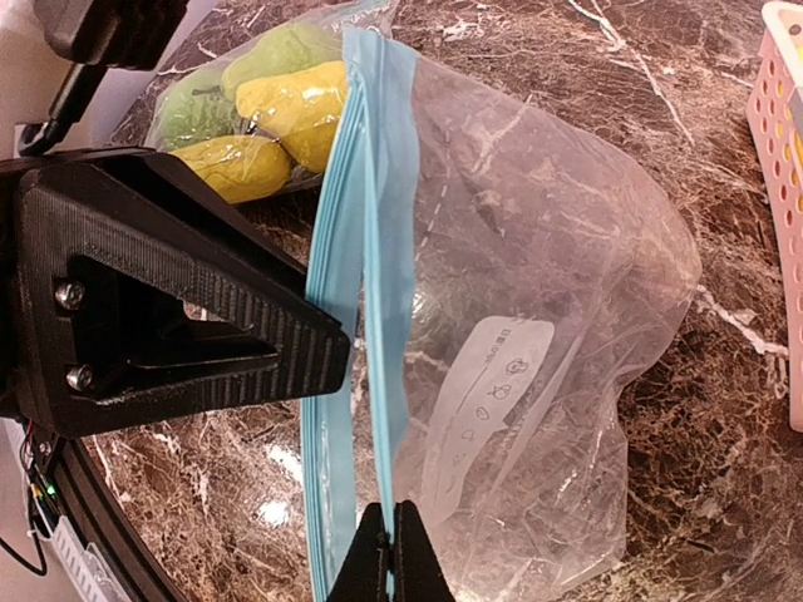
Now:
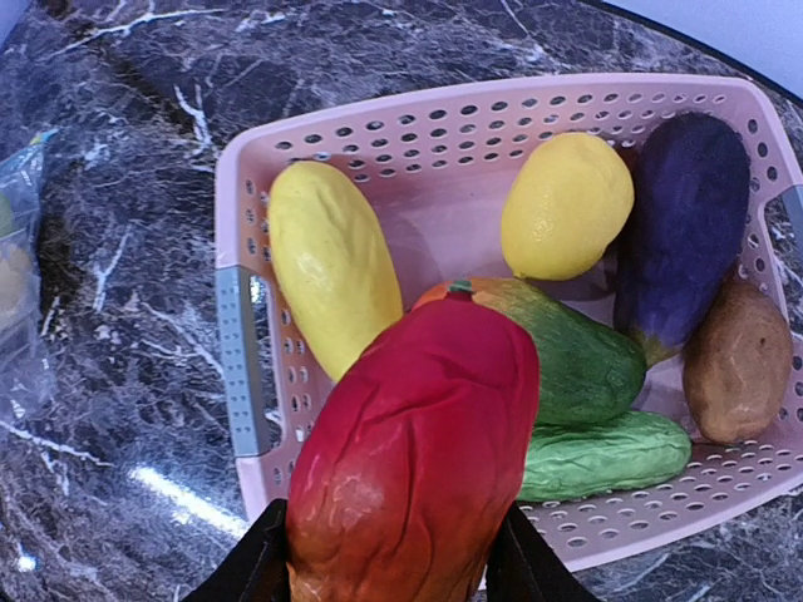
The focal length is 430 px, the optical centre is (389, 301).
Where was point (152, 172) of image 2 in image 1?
[555, 54]
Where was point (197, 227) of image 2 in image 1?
[631, 113]
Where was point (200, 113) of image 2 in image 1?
[604, 19]
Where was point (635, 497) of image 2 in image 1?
out of view
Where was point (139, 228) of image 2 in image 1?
[548, 100]
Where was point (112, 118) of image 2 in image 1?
[479, 4]
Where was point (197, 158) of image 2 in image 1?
[614, 54]
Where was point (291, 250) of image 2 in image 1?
out of view
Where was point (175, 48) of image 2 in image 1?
out of view
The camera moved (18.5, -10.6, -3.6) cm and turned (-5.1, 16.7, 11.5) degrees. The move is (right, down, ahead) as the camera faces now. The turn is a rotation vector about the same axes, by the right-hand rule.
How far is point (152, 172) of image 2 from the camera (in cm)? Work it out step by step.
Same point in image 1: (555, 54)
Lens distortion: too large to triangulate
Depth ≈ 28.5 cm
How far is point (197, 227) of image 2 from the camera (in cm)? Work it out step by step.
Same point in image 1: (631, 113)
Lens distortion: too large to triangulate
Depth ≈ 27.1 cm
